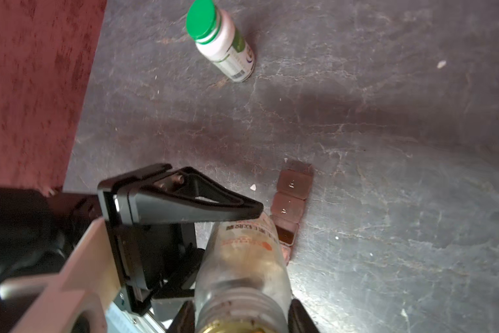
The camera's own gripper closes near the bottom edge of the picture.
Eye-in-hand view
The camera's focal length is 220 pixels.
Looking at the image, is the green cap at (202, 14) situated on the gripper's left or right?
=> left
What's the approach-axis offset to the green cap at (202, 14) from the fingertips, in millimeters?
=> 233 millimeters
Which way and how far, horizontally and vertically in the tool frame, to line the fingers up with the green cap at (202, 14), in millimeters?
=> left by 34 millimeters, up by 140 millimeters
